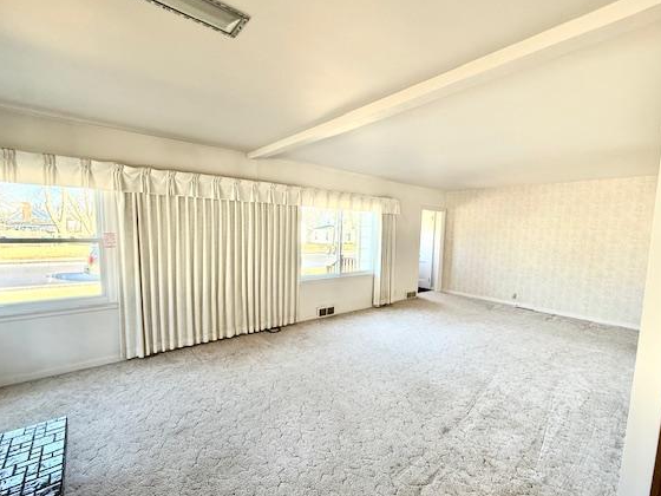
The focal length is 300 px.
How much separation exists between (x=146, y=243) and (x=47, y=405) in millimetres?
1548

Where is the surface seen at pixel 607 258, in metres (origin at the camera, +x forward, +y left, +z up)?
(4.63, -4.36, -0.17)

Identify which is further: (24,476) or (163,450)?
(163,450)

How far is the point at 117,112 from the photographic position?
260 centimetres

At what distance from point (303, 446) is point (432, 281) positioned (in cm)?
565

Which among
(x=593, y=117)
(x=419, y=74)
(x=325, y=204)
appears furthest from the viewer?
(x=325, y=204)

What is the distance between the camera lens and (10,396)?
242 cm

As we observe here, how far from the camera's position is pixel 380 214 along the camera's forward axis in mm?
5237

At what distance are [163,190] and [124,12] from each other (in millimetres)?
2041

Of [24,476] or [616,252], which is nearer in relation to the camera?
[24,476]

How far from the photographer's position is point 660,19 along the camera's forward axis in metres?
1.29

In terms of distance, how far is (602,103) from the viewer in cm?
217

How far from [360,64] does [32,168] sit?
2.84 metres

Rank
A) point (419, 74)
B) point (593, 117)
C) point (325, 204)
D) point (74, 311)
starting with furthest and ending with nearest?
point (325, 204) > point (74, 311) > point (593, 117) > point (419, 74)

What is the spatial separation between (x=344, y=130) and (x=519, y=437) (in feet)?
8.85

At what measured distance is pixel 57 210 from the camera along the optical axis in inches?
111

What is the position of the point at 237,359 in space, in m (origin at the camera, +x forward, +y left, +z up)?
(3.13, 0.98, -1.19)

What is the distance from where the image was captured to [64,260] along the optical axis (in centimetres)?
287

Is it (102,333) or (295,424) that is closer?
(295,424)

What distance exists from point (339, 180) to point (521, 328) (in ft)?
11.6

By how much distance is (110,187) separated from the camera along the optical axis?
2909 mm

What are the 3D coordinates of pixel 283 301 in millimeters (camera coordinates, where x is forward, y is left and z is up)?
(4190, 652, -767)

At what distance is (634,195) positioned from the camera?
4.42 meters
